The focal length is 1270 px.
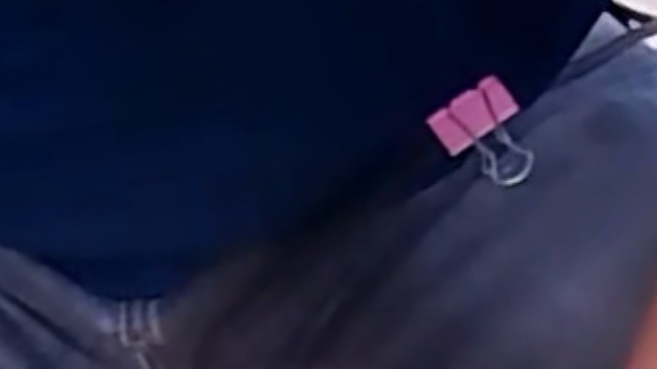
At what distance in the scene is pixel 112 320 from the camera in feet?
1.385

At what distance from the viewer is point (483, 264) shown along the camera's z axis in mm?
406

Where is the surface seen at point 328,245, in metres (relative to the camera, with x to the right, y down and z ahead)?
(0.000, 0.021, 0.437)

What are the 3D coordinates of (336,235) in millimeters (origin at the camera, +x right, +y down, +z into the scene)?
(3, 17, 436)

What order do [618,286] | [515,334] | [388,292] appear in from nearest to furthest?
[618,286]
[515,334]
[388,292]

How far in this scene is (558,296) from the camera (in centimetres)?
37.5

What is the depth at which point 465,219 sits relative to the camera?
0.415 m

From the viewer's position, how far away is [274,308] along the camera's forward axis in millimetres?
446

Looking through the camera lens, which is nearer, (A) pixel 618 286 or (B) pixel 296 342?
(A) pixel 618 286

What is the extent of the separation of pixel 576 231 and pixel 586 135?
0.037m

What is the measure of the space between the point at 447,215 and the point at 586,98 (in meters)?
0.059

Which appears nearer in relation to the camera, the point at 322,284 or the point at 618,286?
the point at 618,286

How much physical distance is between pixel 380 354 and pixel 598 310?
10.3 cm

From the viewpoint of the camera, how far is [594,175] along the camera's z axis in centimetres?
38.0

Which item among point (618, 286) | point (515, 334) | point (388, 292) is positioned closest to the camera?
point (618, 286)

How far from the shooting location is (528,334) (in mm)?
388

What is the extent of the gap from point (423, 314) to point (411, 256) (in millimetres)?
19

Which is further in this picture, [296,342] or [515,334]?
[296,342]

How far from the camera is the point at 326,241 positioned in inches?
17.22

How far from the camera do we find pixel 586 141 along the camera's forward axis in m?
0.393

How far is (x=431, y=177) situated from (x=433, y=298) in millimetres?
40

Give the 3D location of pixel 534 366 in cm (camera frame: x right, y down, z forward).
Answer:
(6.1, 5.4, 38.6)

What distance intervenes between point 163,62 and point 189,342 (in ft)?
0.598
